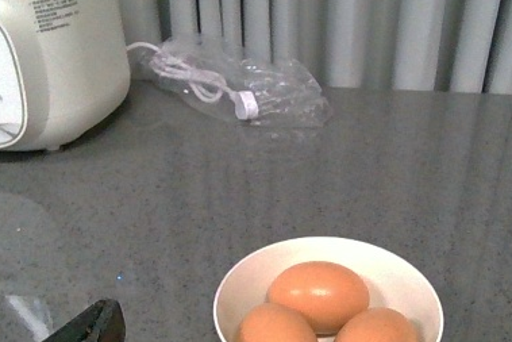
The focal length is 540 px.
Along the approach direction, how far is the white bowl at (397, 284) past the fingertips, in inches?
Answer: 6.7
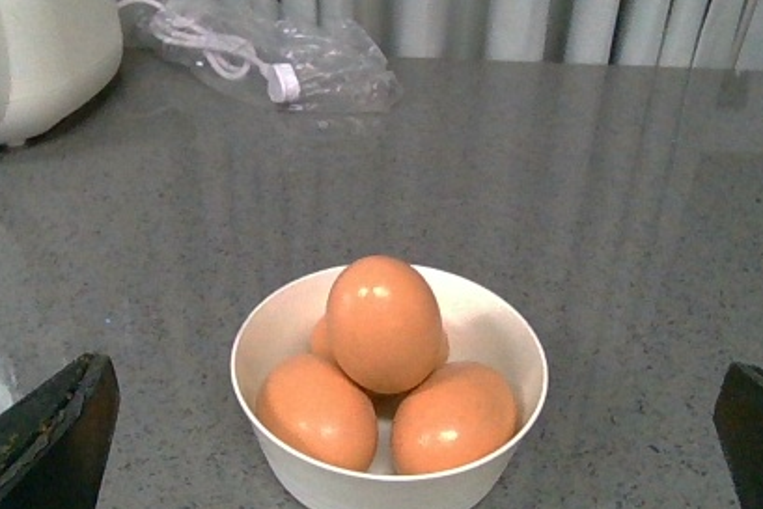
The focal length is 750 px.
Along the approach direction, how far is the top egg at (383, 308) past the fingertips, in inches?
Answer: 5.3
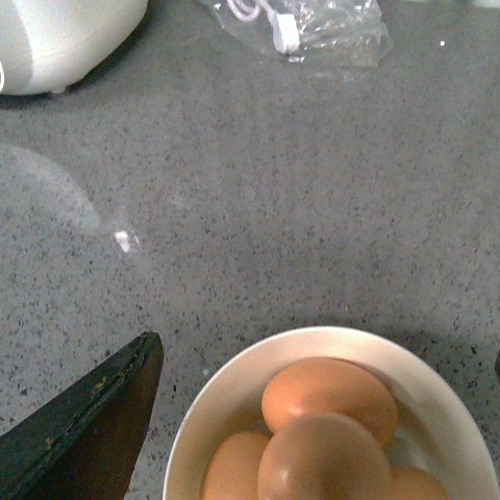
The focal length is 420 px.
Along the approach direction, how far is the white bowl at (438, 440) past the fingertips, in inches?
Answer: 1.2
